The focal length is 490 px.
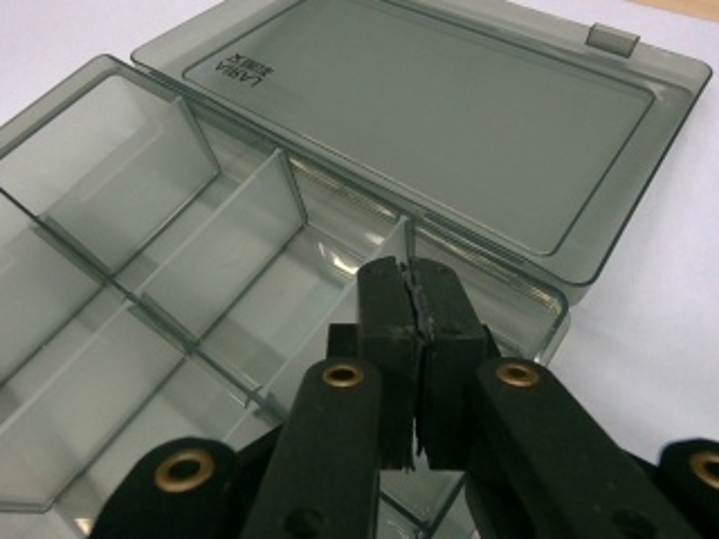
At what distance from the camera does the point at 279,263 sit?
0.183 m

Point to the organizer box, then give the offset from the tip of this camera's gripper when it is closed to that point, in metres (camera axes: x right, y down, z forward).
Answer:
(223, 236), offset (-0.052, -0.016, 0.041)

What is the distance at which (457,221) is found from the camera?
0.591 feet

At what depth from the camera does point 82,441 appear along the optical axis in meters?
0.145

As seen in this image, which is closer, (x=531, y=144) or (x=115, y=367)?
(x=115, y=367)

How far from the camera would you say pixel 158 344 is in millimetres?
152

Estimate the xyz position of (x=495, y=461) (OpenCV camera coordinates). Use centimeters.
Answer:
(1.9, 2.7, 6.8)

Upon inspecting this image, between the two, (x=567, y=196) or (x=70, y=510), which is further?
(x=567, y=196)

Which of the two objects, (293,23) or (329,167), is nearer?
(329,167)

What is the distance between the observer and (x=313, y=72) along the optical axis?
229 millimetres

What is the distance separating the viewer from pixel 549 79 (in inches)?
8.31

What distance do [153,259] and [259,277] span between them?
0.045 meters

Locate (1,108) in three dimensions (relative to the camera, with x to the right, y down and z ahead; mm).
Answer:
(-184, -83, 249)

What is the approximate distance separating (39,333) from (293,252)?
94 millimetres

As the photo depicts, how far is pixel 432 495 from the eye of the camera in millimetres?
139

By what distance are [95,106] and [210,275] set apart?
9.6 centimetres

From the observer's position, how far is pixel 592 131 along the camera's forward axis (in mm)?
195

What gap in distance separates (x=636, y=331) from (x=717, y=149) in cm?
8.9
